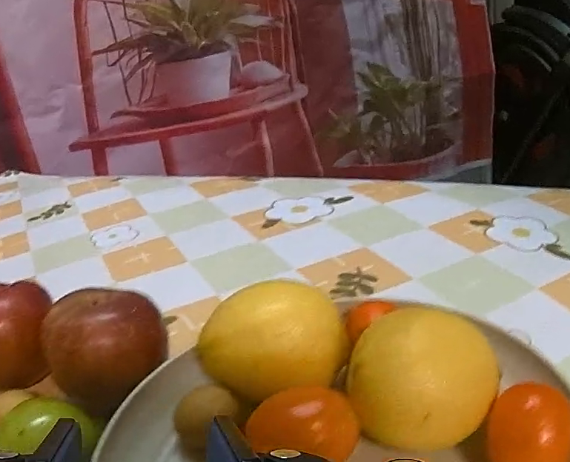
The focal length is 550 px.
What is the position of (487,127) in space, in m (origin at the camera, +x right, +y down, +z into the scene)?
(0.510, -0.260, 1.293)

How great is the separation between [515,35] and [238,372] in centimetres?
127.2

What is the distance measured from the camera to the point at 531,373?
218mm

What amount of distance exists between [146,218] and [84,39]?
0.54 metres

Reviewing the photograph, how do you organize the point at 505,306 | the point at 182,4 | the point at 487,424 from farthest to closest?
the point at 182,4 → the point at 505,306 → the point at 487,424

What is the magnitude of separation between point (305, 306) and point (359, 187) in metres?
0.28

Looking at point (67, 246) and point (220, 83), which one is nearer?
point (67, 246)

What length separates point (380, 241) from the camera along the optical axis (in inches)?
15.46

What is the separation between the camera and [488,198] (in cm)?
44.6

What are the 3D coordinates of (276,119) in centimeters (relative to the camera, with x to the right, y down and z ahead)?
(-1.2, -21.7, 106.9)

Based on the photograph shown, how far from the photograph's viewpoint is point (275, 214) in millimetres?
456

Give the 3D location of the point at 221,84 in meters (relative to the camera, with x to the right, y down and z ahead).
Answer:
(-0.107, -0.272, 0.999)

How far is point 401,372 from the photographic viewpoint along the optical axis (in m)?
0.19

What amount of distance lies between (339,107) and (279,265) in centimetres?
80.1

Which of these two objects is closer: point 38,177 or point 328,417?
point 328,417

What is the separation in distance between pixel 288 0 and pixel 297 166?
0.33m

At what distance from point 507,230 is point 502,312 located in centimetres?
10.7

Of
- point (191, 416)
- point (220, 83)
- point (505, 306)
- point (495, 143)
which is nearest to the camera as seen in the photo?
point (191, 416)

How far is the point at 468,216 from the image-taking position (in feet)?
1.37

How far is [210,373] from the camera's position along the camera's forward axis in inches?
9.25

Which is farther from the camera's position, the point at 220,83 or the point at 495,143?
the point at 495,143

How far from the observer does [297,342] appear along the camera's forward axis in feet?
0.72

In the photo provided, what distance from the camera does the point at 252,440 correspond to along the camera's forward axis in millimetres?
198
